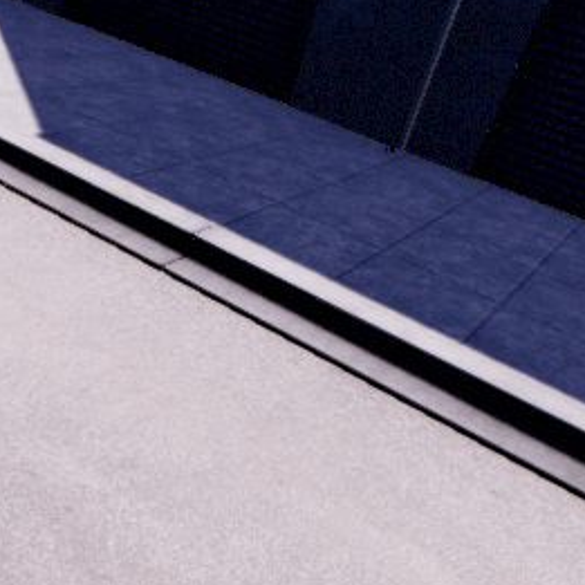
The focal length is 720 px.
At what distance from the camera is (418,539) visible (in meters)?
4.38

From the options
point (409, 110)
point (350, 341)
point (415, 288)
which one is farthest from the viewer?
point (409, 110)

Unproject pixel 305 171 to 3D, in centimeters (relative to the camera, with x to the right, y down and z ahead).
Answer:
(9, -139, 929)

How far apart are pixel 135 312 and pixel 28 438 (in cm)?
184

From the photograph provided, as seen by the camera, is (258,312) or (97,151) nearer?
(258,312)

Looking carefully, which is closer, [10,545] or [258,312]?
[10,545]

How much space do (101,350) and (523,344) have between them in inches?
143

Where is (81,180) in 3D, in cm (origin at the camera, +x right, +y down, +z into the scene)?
(-214, -109, 723)

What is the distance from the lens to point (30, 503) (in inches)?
145

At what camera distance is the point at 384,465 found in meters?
4.94

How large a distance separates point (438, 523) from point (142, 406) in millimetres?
2061

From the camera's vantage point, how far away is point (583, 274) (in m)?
8.58

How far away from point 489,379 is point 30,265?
385 cm

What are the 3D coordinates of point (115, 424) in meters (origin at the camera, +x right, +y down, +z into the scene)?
(-1.16, 0.87, 4.48)

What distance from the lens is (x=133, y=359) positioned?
5192 mm

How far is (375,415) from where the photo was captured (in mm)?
5455

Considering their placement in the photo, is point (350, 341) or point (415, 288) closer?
point (350, 341)

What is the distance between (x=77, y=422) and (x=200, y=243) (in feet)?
8.89

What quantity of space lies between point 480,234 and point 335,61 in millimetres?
4151

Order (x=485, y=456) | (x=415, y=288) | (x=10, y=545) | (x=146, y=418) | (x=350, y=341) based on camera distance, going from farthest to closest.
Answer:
(x=415, y=288), (x=350, y=341), (x=485, y=456), (x=146, y=418), (x=10, y=545)

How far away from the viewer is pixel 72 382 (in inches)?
187

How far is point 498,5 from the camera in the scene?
10462 millimetres

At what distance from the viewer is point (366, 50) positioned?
11160 millimetres
